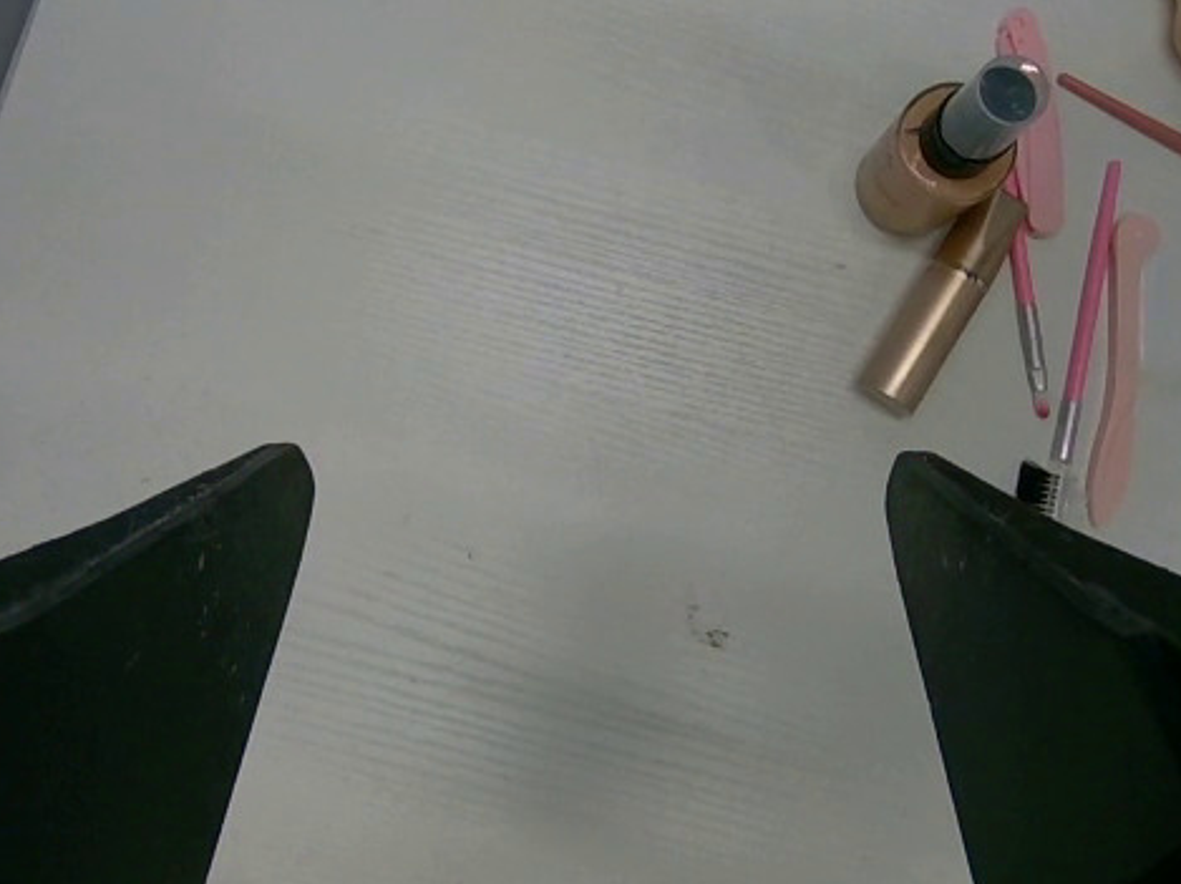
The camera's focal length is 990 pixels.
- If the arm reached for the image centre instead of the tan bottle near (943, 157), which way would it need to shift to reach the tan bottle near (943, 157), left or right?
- Right.
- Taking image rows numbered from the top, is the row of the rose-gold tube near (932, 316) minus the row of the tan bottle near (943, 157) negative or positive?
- Positive.
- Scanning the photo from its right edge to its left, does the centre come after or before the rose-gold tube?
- After.
